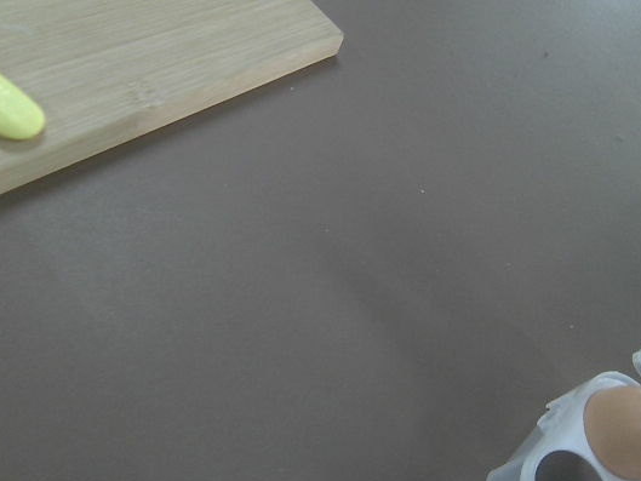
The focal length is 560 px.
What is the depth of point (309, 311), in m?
0.271
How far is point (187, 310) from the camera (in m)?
0.249
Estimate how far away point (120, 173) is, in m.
0.267
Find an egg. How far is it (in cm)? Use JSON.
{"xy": [636, 429], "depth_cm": 23.9}
